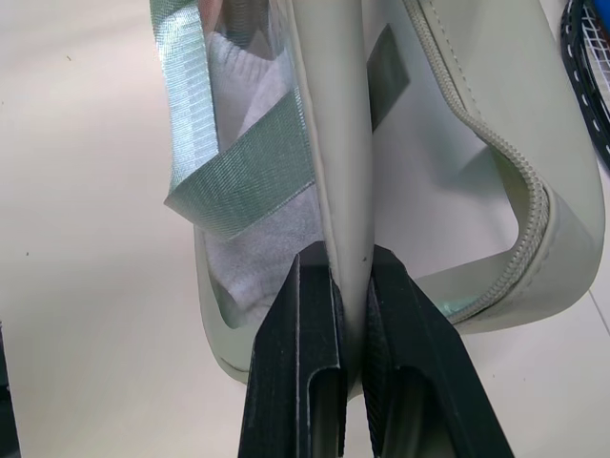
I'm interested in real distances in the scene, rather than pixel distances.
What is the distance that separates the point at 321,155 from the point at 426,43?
0.183 feet

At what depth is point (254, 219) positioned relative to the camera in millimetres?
126

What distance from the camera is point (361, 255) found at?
0.229ft

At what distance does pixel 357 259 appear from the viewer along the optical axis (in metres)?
0.070

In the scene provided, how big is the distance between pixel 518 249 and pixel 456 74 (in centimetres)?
4.5

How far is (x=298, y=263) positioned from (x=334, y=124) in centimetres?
2.8

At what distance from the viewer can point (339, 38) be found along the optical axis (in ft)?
0.235

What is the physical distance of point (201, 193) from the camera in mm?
127

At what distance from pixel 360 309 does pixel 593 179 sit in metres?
0.070

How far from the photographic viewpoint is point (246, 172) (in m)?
0.118

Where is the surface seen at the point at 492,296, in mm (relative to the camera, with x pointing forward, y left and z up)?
(83, -42, -15)

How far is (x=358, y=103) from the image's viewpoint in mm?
72

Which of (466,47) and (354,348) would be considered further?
(466,47)

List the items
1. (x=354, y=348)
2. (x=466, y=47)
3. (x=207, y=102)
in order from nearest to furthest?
1. (x=354, y=348)
2. (x=466, y=47)
3. (x=207, y=102)

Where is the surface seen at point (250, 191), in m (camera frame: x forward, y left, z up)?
(0.120, 0.016, 0.012)

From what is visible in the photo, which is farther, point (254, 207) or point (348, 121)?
point (254, 207)

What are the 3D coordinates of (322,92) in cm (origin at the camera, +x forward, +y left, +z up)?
(7.0, -0.4, 2.6)

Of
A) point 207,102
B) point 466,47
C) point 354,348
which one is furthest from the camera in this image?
point 207,102

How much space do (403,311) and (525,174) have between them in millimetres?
44

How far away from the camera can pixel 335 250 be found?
0.230 ft

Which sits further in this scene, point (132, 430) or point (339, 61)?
point (132, 430)

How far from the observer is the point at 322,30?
7.1 cm

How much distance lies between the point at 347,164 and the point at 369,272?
0.021 meters
